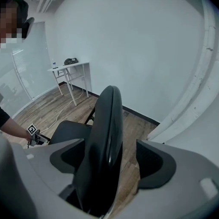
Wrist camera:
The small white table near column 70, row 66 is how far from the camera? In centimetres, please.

82.1 centimetres.

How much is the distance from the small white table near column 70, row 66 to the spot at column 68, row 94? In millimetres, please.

1081 millimetres.

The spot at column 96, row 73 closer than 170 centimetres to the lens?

Yes.

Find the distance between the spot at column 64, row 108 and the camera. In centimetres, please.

127.8 centimetres.

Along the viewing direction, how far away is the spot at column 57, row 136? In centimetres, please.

42.3 centimetres.

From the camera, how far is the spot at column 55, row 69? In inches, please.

34.0 inches.

